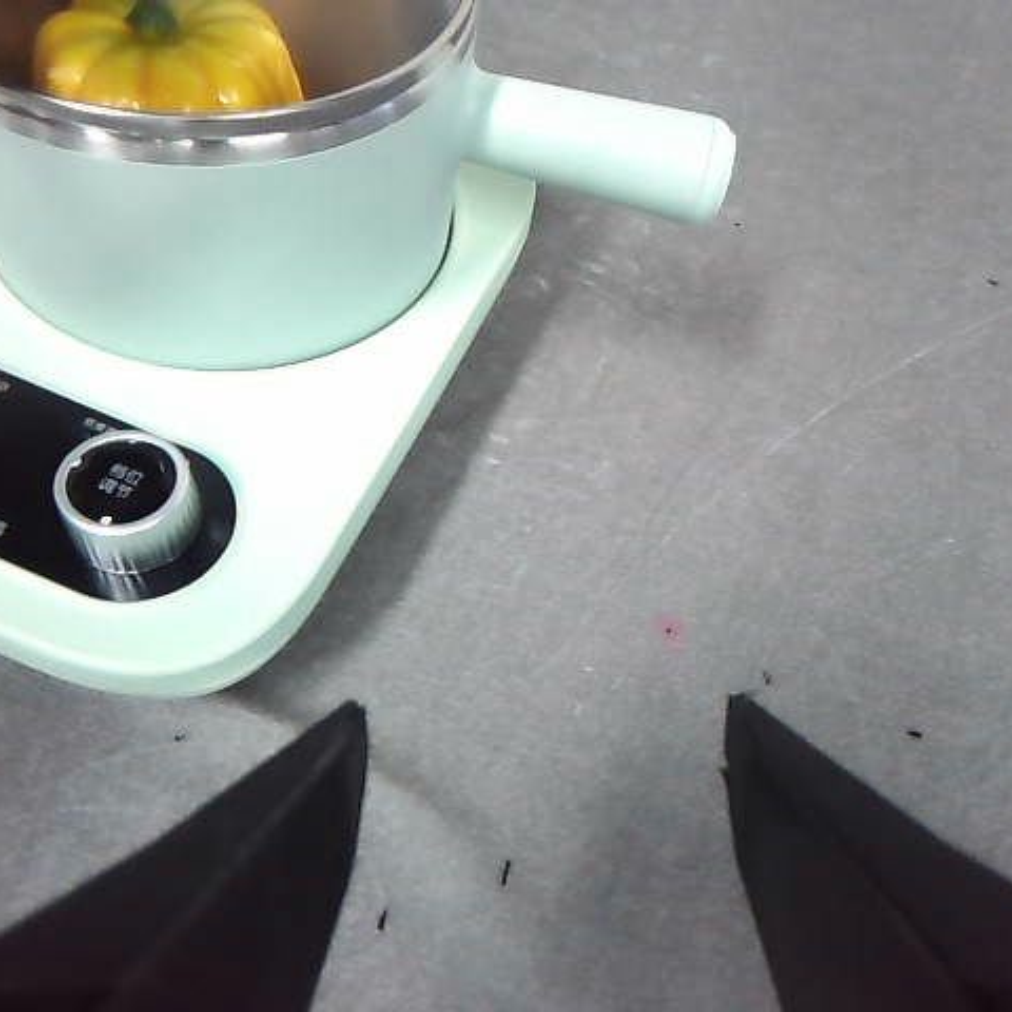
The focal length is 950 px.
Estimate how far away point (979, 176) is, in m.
0.506
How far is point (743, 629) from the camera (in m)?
0.340
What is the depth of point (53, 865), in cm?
26.4
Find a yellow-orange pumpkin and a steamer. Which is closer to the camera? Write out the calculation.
Yellow-orange pumpkin: at (171, 53), depth ≈ 28.8 cm
Steamer: at (209, 256), depth ≈ 25.4 cm
Compare the depths: 25.4 < 28.8
Answer: steamer
